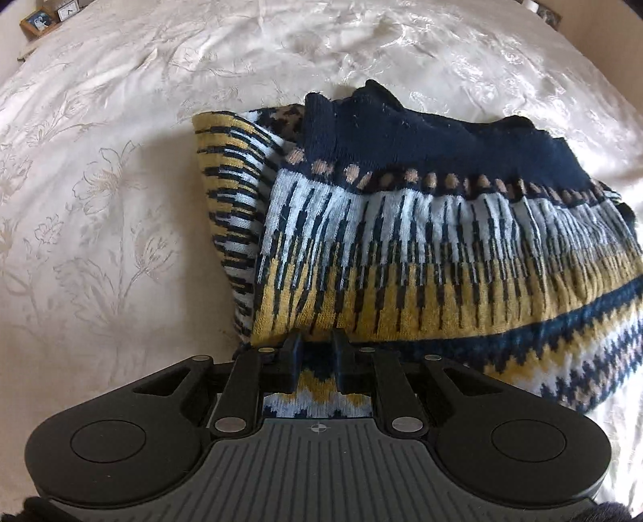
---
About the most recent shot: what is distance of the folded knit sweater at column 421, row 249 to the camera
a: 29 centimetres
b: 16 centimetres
b
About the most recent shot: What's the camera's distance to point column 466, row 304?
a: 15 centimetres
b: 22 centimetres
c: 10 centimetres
a
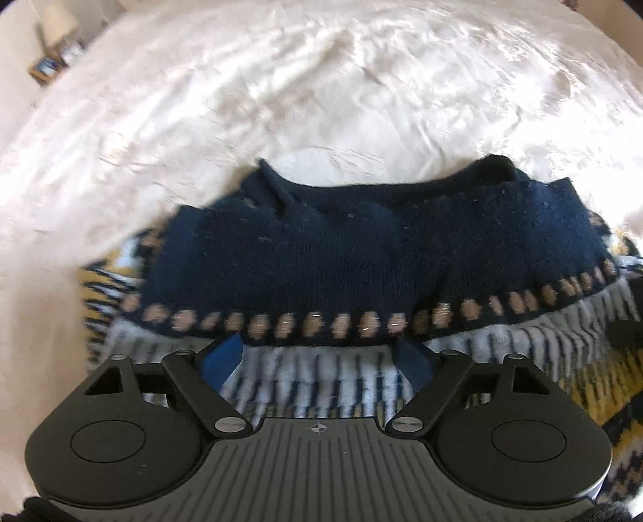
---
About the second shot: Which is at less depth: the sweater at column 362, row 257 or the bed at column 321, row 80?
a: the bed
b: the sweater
b
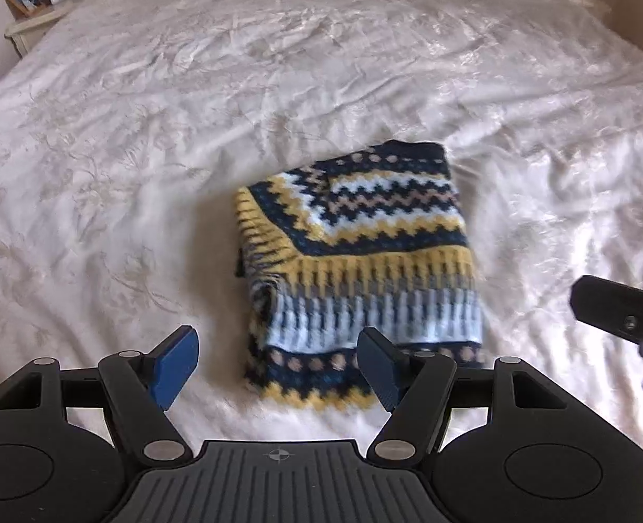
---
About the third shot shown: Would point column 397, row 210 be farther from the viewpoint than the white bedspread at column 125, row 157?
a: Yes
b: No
b
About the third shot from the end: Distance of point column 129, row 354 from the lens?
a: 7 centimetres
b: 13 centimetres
b
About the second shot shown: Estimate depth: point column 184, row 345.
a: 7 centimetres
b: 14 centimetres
b
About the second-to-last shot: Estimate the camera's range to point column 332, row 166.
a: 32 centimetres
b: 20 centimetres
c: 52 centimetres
b
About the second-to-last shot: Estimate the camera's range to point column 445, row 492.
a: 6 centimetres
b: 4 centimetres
b
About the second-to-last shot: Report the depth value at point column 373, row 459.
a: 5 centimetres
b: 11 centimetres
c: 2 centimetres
a
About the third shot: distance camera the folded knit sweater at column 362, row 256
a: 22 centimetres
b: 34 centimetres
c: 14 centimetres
b
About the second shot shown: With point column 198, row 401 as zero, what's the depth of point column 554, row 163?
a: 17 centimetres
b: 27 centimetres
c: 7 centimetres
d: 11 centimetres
d
